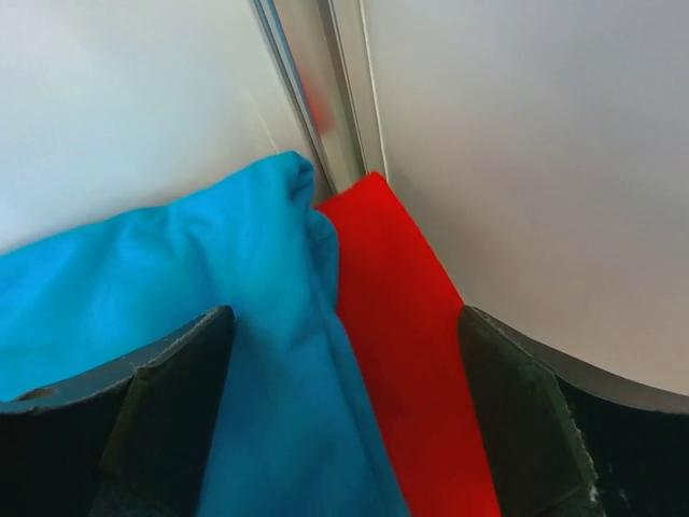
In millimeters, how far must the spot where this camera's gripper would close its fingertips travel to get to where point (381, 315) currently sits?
18

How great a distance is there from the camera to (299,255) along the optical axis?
0.458 ft

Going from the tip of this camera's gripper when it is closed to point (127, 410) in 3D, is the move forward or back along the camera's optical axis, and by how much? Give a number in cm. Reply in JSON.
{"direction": "back", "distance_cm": 7.0}

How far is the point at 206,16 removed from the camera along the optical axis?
0.138 meters

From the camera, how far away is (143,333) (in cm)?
13.8

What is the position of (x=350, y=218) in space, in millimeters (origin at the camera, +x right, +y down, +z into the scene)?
(1, -19, 177)

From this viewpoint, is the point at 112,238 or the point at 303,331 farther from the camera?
the point at 112,238

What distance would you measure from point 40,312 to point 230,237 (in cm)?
7.0

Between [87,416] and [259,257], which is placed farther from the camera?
[259,257]

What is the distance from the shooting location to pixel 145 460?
0.086 metres

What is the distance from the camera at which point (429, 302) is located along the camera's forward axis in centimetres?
16.0

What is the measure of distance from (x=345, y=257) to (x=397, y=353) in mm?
43

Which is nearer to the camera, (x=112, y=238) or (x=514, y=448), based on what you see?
(x=514, y=448)

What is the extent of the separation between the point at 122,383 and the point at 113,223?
0.098 m

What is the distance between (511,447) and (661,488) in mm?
47

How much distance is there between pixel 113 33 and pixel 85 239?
71mm

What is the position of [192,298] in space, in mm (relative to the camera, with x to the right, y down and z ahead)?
(-54, 12, 144)

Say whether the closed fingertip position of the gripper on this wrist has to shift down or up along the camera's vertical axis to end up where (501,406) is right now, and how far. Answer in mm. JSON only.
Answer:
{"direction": "down", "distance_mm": 18}

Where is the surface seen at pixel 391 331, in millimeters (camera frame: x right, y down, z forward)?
(16, 25, 158)

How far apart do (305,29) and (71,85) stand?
0.251 feet

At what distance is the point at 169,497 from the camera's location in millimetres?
98

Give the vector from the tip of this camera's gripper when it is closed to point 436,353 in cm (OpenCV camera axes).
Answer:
(3.4, 1.4, 0.4)

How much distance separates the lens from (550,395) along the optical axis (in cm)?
8.3

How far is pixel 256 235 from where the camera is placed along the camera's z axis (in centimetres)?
14.6

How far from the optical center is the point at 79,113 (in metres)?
0.137

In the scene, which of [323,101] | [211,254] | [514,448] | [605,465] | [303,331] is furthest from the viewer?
[323,101]

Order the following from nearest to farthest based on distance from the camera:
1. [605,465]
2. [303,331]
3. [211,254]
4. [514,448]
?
1. [605,465]
2. [514,448]
3. [303,331]
4. [211,254]
